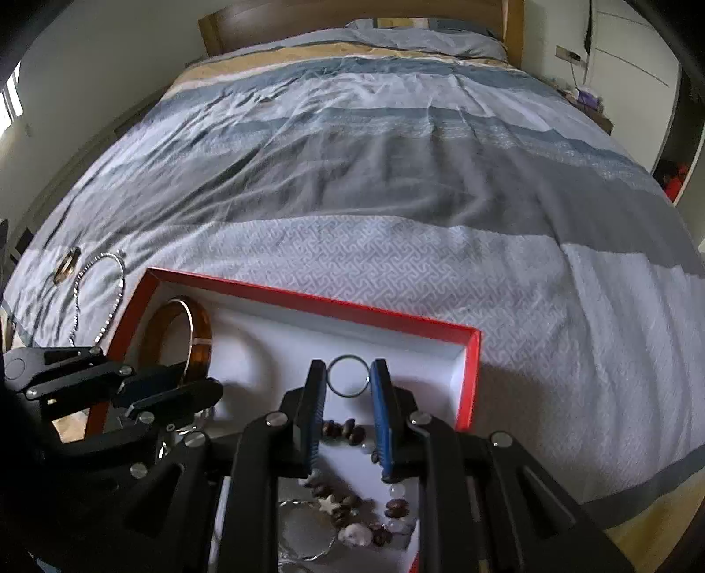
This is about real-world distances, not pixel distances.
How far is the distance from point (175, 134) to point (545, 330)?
27.19 inches

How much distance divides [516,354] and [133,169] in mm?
660

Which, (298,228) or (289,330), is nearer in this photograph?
(289,330)

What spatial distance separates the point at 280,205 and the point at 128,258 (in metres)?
0.181

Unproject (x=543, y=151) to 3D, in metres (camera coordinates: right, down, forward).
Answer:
(0.238, -0.177, 0.231)

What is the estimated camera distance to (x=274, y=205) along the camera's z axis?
0.214 metres

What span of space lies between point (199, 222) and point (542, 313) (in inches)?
11.14

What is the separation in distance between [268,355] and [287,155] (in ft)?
0.729

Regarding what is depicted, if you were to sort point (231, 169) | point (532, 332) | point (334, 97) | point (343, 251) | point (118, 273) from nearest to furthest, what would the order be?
point (532, 332), point (343, 251), point (118, 273), point (231, 169), point (334, 97)

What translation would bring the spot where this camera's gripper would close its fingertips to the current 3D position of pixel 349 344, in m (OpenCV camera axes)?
(-0.001, -0.012, 0.010)

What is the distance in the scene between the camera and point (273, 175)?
242 mm

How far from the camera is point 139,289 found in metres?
0.144

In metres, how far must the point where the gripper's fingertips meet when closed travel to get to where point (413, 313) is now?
0.046

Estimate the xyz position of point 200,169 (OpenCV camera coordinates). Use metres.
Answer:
(-0.194, -0.166, 0.287)

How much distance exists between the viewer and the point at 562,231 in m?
0.162

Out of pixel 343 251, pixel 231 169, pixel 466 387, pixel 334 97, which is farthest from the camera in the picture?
pixel 334 97

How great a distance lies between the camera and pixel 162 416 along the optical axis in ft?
0.302

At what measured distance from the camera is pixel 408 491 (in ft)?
0.320

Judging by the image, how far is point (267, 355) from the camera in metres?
0.145

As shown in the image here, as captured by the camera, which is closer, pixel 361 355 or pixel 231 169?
pixel 361 355

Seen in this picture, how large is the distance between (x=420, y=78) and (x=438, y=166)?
426mm

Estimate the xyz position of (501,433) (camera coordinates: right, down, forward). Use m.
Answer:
(0.047, 0.042, 0.066)

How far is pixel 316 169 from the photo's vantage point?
0.234 meters

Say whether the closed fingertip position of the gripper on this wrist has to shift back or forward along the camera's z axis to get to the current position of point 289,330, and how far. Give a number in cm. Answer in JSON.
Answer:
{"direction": "forward", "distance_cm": 2.0}

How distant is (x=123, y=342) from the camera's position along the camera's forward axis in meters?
0.134

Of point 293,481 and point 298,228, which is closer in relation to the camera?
point 293,481

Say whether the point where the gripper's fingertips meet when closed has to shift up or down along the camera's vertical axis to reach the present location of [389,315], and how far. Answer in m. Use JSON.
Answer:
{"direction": "up", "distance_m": 0.029}
